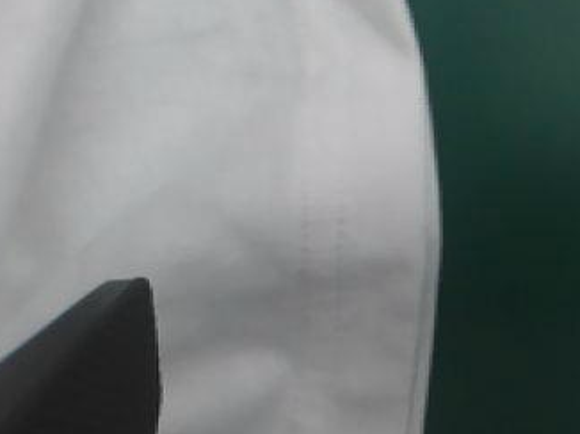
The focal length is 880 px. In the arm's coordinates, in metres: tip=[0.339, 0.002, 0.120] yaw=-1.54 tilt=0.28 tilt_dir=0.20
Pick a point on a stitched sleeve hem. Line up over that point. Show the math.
Stitched sleeve hem: pixel (353, 241)
Spot straight below the gripper: (401, 262)
Error right in the picture: about -0.010 m
Error up in the picture: about 0.004 m
Picture right, in the arm's axes = (cos(yaw), sin(yaw)) = (cos(-1.54), sin(-1.54)) = (0.031, -1.000)
Picture up, in the arm's axes = (-sin(yaw), cos(yaw)) = (1.000, 0.031)
Move = error right * picture right + error up * picture up = -0.010 * (0.031, -1.000) + 0.004 * (1.000, 0.031) = (0.004, 0.010) m
Goal = tip + move = (0.339, 0.002) + (0.004, 0.010) = (0.343, 0.012) m
Length of the move = sqrt(0.004^2 + 0.010^2) = 0.011 m
Lined up already (within 0.02 m)? 0.011 < 0.02, so yes
